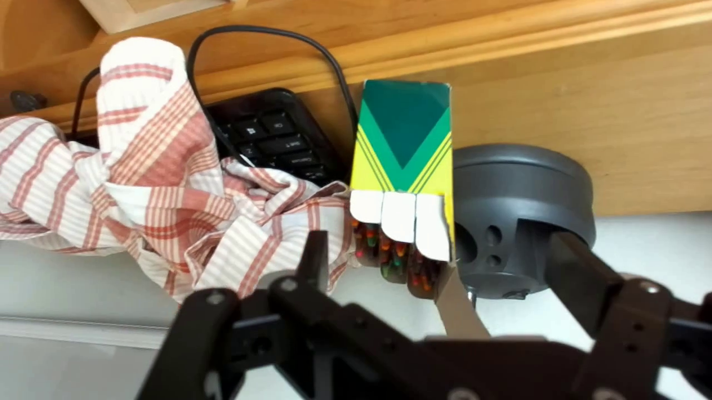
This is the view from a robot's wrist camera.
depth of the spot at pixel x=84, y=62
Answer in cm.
36.3
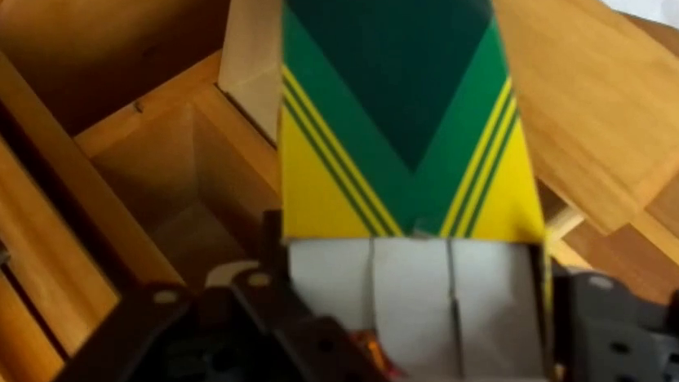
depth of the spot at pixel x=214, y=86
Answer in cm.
35.4
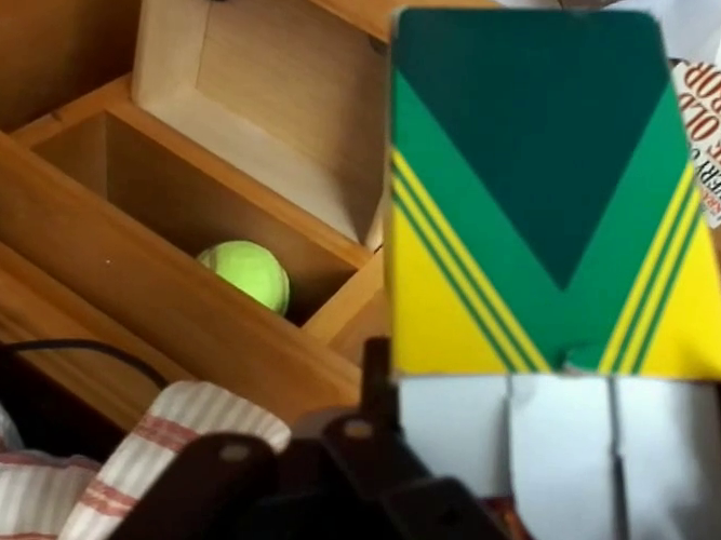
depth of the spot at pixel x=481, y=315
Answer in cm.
13.1
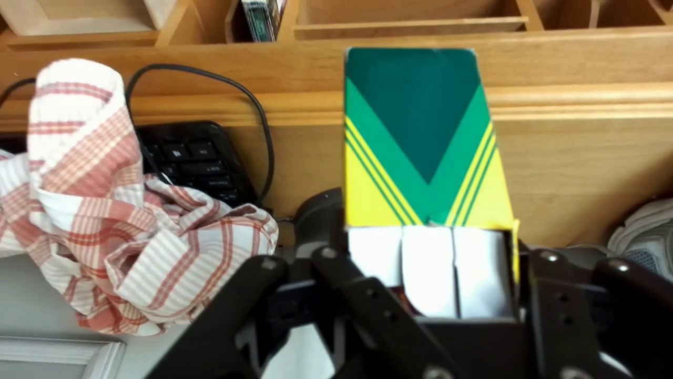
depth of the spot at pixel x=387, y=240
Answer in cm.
12.7
